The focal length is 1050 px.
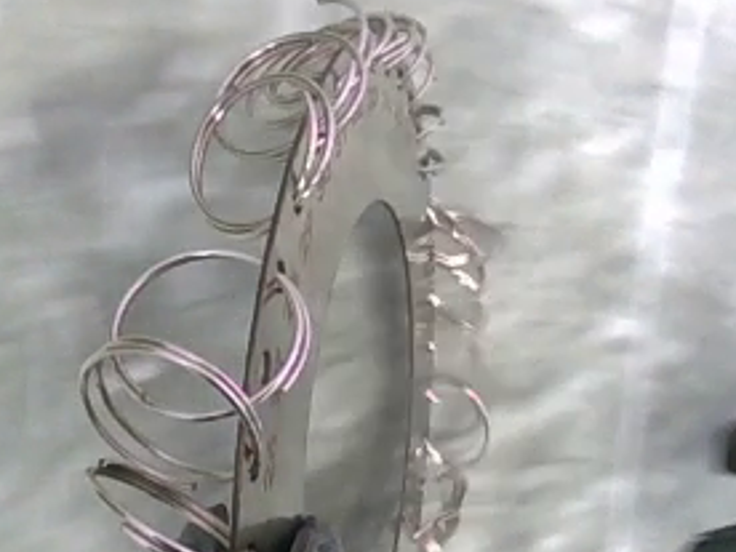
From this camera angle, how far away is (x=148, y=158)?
0.221 metres

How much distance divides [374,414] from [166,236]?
2.61 inches

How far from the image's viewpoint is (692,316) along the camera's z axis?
295mm

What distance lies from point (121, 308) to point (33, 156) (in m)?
0.035

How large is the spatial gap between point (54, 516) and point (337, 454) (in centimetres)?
6.7

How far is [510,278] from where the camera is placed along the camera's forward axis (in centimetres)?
26.6

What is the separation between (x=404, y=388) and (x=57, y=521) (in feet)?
0.286

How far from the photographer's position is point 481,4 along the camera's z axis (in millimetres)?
256

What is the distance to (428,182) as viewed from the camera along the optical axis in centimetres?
24.7

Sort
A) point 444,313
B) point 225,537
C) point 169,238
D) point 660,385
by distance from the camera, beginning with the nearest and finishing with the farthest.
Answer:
point 225,537, point 169,238, point 444,313, point 660,385

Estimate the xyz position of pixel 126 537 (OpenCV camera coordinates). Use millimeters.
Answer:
(-54, 58, 224)

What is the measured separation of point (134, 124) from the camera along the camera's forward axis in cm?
21.9

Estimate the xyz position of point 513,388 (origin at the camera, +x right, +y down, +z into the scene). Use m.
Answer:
(0.037, 0.029, 0.269)

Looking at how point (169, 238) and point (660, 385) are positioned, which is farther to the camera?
point (660, 385)

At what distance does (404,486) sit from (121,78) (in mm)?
114

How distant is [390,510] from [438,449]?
20 millimetres

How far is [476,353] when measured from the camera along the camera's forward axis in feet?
0.863

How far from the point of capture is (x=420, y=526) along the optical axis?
255 mm

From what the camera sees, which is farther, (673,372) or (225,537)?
(673,372)

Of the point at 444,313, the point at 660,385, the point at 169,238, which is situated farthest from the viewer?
the point at 660,385

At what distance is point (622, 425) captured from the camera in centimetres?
28.7

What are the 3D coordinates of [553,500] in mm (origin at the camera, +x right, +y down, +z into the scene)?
(50, 60, 278)
